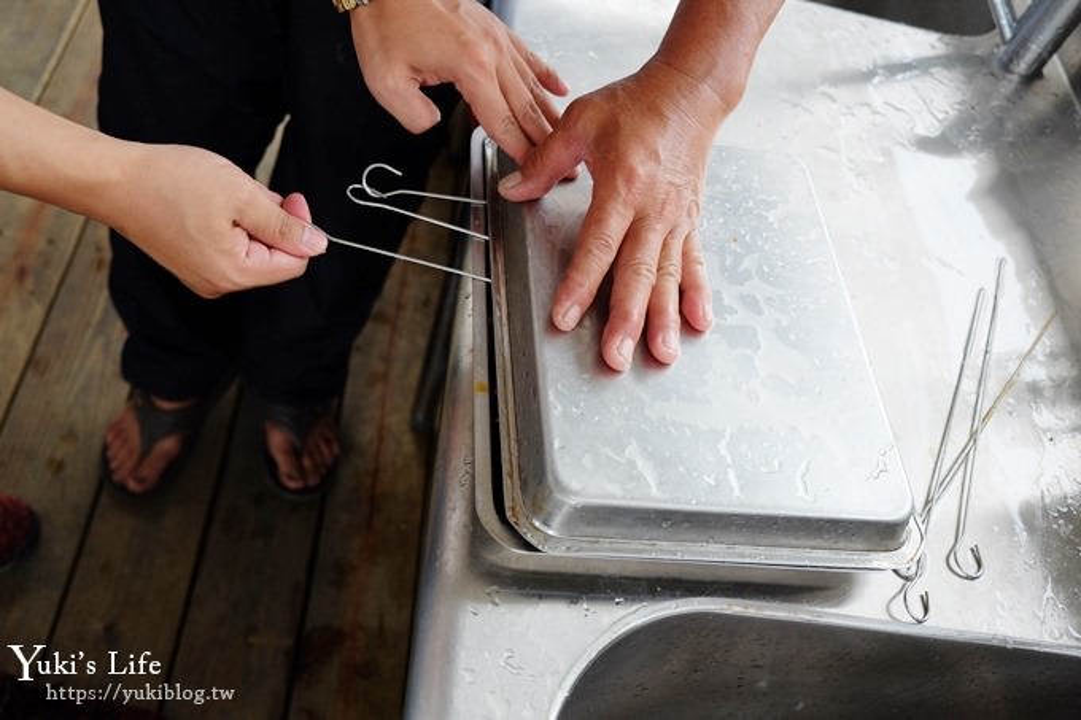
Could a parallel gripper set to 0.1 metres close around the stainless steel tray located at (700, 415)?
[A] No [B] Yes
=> [A] No
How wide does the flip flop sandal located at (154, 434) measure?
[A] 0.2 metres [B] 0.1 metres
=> [B] 0.1 metres
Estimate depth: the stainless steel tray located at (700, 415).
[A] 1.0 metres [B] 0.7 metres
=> [A] 1.0 metres
